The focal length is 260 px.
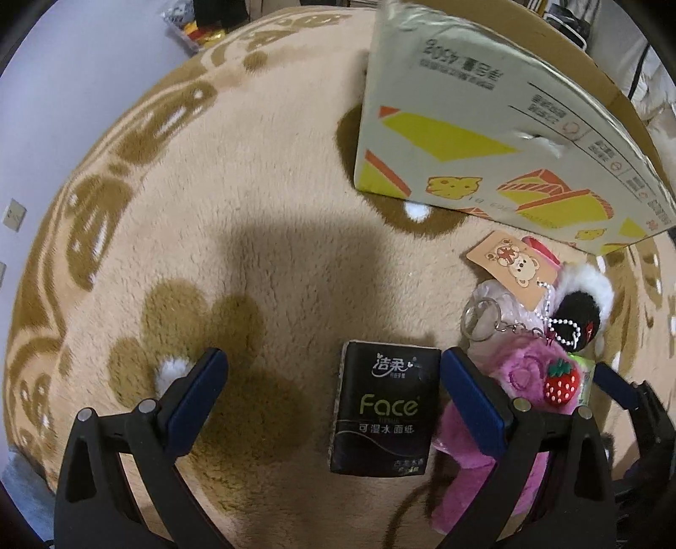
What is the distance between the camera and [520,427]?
52mm

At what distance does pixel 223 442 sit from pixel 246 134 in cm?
18.6

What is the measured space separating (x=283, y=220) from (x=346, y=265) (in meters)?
0.04

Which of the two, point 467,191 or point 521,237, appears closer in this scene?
point 467,191

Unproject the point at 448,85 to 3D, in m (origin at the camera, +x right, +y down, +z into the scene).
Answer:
(0.036, -0.061, 0.060)

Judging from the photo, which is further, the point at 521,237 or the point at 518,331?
the point at 521,237

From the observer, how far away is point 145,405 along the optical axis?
2.39 inches

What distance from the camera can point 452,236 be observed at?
145mm

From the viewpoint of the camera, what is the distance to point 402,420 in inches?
3.87

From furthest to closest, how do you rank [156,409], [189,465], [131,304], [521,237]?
[521,237] → [131,304] → [189,465] → [156,409]

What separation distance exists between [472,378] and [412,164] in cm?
9.5

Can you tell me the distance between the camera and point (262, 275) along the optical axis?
131 mm

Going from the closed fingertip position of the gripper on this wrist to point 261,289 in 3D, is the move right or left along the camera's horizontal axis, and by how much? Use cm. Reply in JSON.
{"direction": "left", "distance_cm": 3.7}

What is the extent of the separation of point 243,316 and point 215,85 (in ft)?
0.67

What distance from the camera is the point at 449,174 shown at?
0.11m

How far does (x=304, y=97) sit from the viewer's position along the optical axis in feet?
0.54

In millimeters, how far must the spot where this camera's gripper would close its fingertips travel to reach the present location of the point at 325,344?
8

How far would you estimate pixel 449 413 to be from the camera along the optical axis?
93mm

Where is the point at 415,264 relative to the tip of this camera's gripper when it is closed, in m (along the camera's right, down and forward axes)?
(0.045, -0.041, 0.008)

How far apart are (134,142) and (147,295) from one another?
145 mm

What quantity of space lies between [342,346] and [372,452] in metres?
0.05

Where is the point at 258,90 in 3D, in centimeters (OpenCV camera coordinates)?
(-6.1, -15.0, 16.5)

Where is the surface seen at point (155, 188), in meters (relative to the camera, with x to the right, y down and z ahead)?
(-0.123, -0.060, 0.141)

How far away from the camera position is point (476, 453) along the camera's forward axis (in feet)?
0.25

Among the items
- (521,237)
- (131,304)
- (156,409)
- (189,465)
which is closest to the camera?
(156,409)

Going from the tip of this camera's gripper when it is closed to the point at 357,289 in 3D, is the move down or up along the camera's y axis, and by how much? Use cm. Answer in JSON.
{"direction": "up", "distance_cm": 2.8}

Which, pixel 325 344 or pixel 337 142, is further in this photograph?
pixel 337 142
